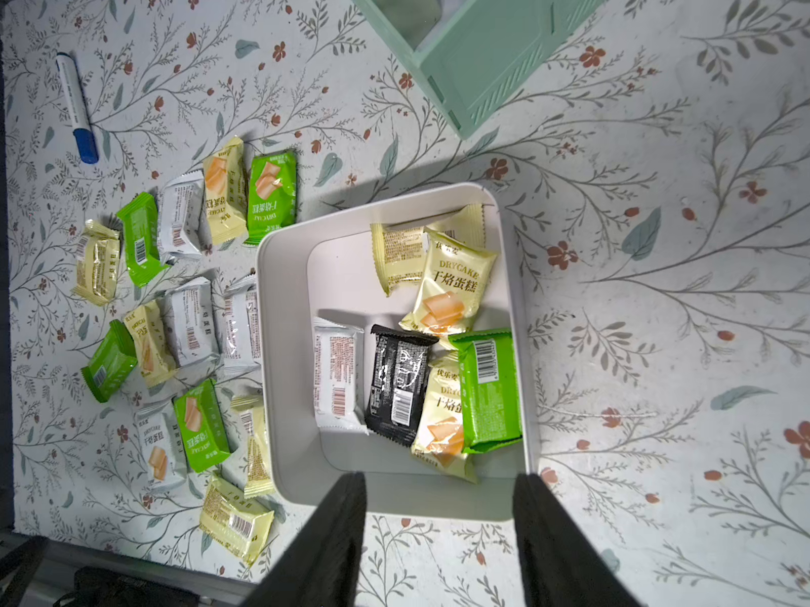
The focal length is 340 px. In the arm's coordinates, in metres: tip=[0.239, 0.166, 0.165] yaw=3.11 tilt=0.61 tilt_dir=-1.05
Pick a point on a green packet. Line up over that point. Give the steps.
Green packet: at (490, 388)
Going straight down, the gripper lands at: (515, 393)
Error right in the image ≈ -0.015 m
Error up in the image ≈ 0.003 m
Image right, in the arm's axes = (cos(yaw), sin(yaw)) = (cos(3.11), sin(3.11)) = (-1.000, 0.032)
Image up, in the arm's axes = (-sin(yaw), cos(yaw)) = (-0.032, -1.000)
Move = error right × image right + error up × image up = -0.015 × (-1.000, 0.032) + 0.003 × (-0.032, -1.000) = (0.015, -0.003) m
Target = tip + move = (0.239, 0.166) + (0.015, -0.003) = (0.254, 0.163) m
Length of the move = √(0.015² + (-0.003)²) = 0.015 m
Lined up already (within 0.02 m)? 0.015 < 0.02, so yes
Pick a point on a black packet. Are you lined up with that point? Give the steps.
Black packet: at (400, 388)
Going straight down, the gripper lands at: (515, 393)
Error right in the image ≈ -0.086 m
Error up in the image ≈ -0.006 m
Image right, in the arm's axes = (cos(yaw), sin(yaw)) = (cos(3.11), sin(3.11)) = (-1.000, 0.032)
Image up, in the arm's axes = (-sin(yaw), cos(yaw)) = (-0.032, -1.000)
Move = error right × image right + error up × image up = -0.086 × (-1.000, 0.032) + (-0.006) × (-0.032, -1.000) = (0.086, 0.003) m
Target = tip + move = (0.239, 0.166) + (0.086, 0.003) = (0.325, 0.169) m
Length of the move = √(0.086² + 0.003²) = 0.086 m
Lined up (within 0.02 m)? 0.086 ≥ 0.02, so no
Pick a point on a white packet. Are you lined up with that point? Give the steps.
White packet: at (336, 379)
Going straight down, the gripper lands at: (515, 393)
Error right in the image ≈ -0.144 m
Error up in the image ≈ -0.004 m
Image right, in the arm's axes = (cos(yaw), sin(yaw)) = (cos(3.11), sin(3.11)) = (-1.000, 0.032)
Image up, in the arm's axes = (-sin(yaw), cos(yaw)) = (-0.032, -1.000)
Move = error right × image right + error up × image up = -0.144 × (-1.000, 0.032) + (-0.004) × (-0.032, -1.000) = (0.144, -0.001) m
Target = tip + move = (0.239, 0.166) + (0.144, -0.001) = (0.383, 0.165) m
Length of the move = √(0.144² + (-0.001)²) = 0.144 m
Lined up (within 0.02 m)? 0.144 ≥ 0.02, so no
